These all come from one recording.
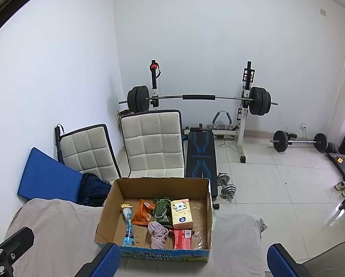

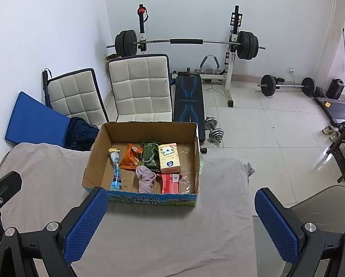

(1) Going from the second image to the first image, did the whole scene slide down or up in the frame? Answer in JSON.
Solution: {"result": "down"}
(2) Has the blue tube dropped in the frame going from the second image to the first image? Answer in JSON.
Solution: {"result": "yes"}
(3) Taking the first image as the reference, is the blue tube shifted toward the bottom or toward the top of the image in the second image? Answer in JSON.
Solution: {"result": "toward the top"}
